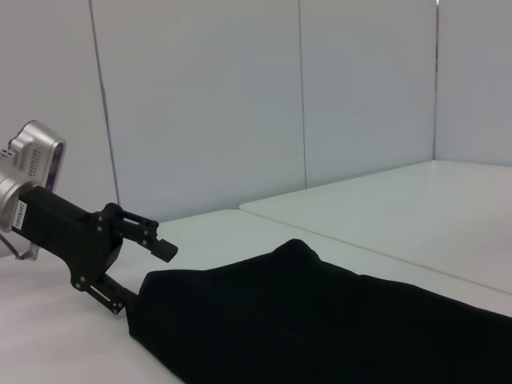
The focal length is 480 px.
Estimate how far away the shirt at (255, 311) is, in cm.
43.3
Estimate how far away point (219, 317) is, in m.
0.441
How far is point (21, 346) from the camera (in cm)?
43.2
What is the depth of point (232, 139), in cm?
89.3
